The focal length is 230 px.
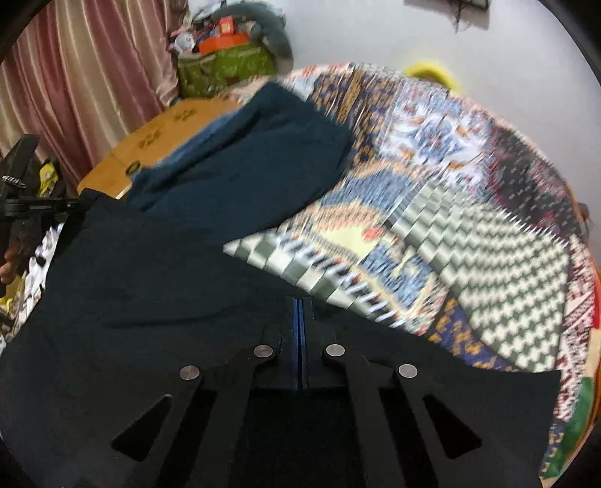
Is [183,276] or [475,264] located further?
[475,264]

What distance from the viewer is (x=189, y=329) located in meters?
0.133

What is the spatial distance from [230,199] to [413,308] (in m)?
0.233

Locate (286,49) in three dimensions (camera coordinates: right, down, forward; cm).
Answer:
(-4.8, -123.1, 103.7)

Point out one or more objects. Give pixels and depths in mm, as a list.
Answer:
- dark teal garment (244, 169): 297 mm
- black pants (150, 281): 156 mm
- patchwork bedspread (488, 244): 205 mm
- green bag (225, 67): 970 mm

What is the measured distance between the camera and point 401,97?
36.0cm

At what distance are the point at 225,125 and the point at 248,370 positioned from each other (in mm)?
376

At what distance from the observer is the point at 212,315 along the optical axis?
0.464 ft

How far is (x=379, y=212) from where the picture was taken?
186 millimetres

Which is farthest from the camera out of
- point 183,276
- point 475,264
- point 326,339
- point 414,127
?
point 414,127

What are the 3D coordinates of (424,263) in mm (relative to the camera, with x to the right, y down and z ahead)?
(104, 11, 164)

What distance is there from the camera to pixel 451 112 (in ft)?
1.056

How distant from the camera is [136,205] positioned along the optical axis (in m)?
0.287

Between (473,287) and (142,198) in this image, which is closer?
(473,287)

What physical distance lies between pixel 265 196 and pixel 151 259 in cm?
15.3

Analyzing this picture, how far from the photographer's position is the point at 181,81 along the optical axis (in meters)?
1.190

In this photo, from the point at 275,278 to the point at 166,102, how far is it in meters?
1.710

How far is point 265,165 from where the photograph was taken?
299mm
